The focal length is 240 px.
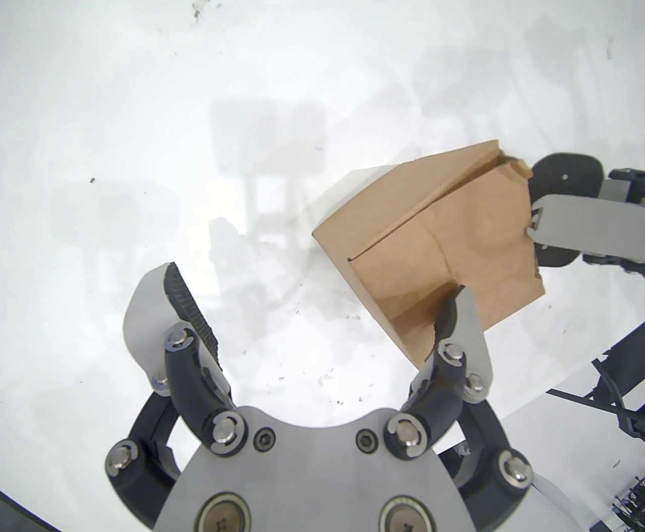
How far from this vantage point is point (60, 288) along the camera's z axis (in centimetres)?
14.4

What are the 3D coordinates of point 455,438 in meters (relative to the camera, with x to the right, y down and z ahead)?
(0.171, 0.201, 0.280)

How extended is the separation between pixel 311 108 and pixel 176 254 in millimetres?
125

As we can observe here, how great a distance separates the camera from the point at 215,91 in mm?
132

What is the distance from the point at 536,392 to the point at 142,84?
489 millimetres

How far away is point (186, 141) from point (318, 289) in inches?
5.00

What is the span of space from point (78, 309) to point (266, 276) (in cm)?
12.7

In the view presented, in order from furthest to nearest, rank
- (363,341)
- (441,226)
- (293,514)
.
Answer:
1. (363,341)
2. (441,226)
3. (293,514)

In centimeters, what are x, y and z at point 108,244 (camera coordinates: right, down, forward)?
(-12.7, -1.8, 14.4)

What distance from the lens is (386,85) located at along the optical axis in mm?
148

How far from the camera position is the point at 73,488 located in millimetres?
198

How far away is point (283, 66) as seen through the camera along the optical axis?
0.442 feet

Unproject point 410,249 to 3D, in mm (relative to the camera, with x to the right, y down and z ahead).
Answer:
(38, -9, 94)

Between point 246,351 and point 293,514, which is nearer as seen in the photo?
point 293,514

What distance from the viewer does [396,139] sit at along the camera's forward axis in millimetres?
160

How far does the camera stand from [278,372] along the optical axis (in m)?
0.20

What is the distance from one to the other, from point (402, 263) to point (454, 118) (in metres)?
0.14

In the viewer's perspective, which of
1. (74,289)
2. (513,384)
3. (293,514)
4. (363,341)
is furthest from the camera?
(513,384)

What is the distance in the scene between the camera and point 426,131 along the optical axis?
162 millimetres

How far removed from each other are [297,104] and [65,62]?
0.13 metres

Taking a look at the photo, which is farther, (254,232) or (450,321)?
(254,232)

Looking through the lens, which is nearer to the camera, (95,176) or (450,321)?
(450,321)

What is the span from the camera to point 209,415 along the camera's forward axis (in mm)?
62
